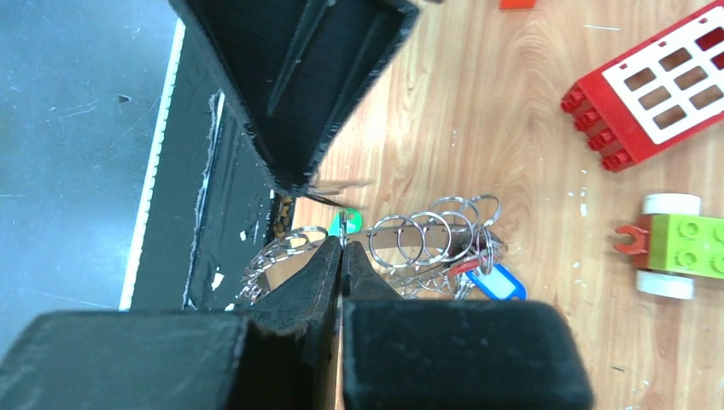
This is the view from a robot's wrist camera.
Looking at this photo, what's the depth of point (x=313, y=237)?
Approximately 11.6 inches.
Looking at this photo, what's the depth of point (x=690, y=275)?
Approximately 8.4 inches.
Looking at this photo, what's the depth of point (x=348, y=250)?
Approximately 5.1 inches.
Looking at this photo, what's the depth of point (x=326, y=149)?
Approximately 5.2 inches.
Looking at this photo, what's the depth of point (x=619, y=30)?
Approximately 10.2 inches.
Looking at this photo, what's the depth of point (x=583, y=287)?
Approximately 9.7 inches.
